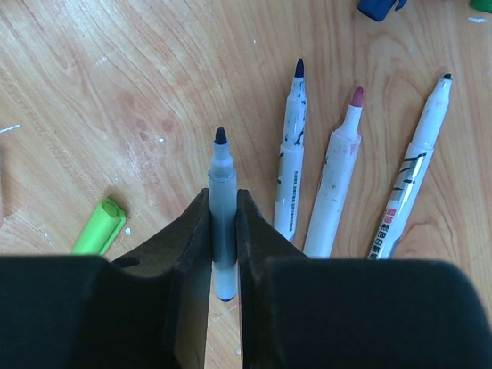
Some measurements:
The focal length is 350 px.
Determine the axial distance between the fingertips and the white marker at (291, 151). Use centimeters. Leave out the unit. 1.2
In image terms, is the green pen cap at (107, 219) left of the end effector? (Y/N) Y
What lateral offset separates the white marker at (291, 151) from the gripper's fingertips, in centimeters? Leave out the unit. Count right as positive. 2.8
